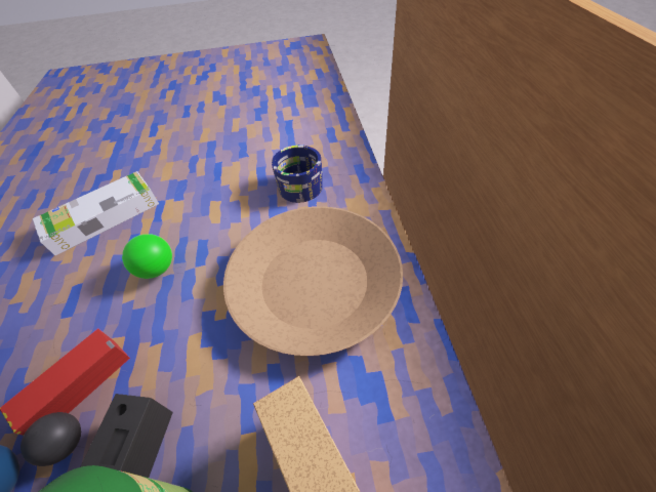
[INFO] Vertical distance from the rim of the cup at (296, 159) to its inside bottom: 0.049 m
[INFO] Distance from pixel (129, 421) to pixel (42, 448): 0.078 m
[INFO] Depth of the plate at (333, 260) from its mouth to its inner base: 0.023 m
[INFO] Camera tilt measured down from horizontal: 51 deg
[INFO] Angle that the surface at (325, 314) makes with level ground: 0 deg
